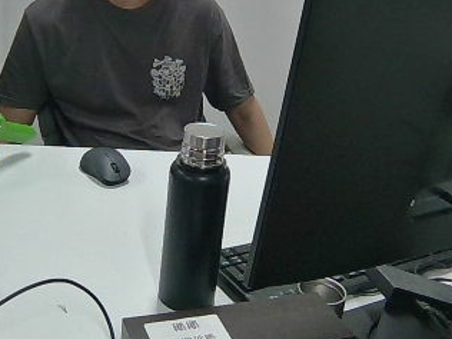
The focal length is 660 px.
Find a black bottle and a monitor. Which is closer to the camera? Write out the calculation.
Black bottle: pixel (199, 175), depth ≈ 73.6 cm
Monitor: pixel (425, 50), depth ≈ 57.5 cm
Depths: 57.5 < 73.6
Answer: monitor
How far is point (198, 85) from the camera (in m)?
1.498
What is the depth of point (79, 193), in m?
1.054
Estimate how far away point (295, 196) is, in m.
0.589
